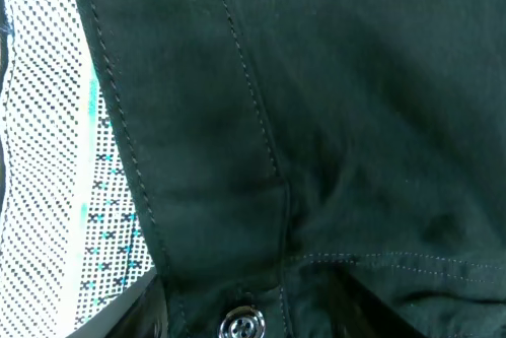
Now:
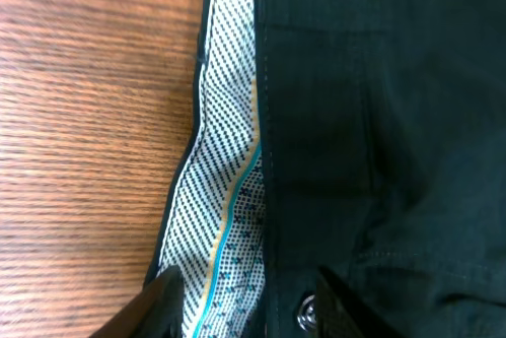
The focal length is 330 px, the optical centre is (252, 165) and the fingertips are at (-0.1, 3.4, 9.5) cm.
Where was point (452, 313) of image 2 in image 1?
[416, 312]
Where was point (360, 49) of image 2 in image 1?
[232, 4]
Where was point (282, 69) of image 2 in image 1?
[129, 44]
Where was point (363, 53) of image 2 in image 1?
[237, 8]
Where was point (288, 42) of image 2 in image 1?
[128, 7]
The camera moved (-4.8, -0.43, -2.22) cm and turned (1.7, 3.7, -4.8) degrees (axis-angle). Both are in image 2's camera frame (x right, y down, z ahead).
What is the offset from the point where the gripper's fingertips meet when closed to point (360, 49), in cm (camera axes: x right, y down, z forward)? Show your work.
Same point in image 1: (232, 4)
Lens distortion: small
Without the rotation = (232, 4) rotated by (-1.7, -3.7, 4.8) degrees = (224, 13)
Parallax in x = 224 - 360 = -136 px
Pixels from centre = 224 - 252 = -28 px
Depth = (focal length × move right - pixels from centre × move ahead) / parallax = (330 × (-4.8) - (-28) × (-2.22)) / (-136) = (-1584 - 62.16) / (-136) = -1646.16 / (-136) = 12.1 cm
Right of the camera = (x - centre x) × depth / focal length = (360 - 252) × 12.1 / 330 = 4.0 cm
Down from the camera = (y - centre y) × depth / focal length = (49 - 165) × 12.1 / 330 = -4.3 cm
Offset = (right, down, depth) - fingertips = (4.0, -4.3, 12.1) - (-0.1, 3.4, 9.5) = (4.1, -7.7, 2.6) cm
If I closed now, would that point be between the fingertips? no
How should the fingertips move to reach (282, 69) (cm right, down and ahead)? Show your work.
Same point in image 1: (129, 44)
Lens distortion: small
Without the rotation = (129, 44) rotated by (-1.7, -3.7, 4.8) degrees = (116, 41)
Parallax in x = 116 - 282 = -166 px
Pixels from centre = 116 - 252 = -136 px
Depth = (focal length × move right - pixels from centre × move ahead) / parallax = (330 × (-4.8) - (-136) × (-2.22)) / (-166) = (-1584 - 301.92) / (-166) = -1885.92 / (-166) = 11.4 cm
Right of the camera = (x - centre x) × depth / focal length = (282 - 252) × 11.4 / 330 = 1.0 cm
Down from the camera = (y - centre y) × depth / focal length = (69 - 165) × 11.4 / 330 = -3.3 cm
Offset = (right, down, depth) - fingertips = (1.0, -3.3, 11.4) - (-0.1, 3.4, 9.5) = (1.1, -6.7, 1.9) cm
If I closed now, would that point be between the fingertips? no
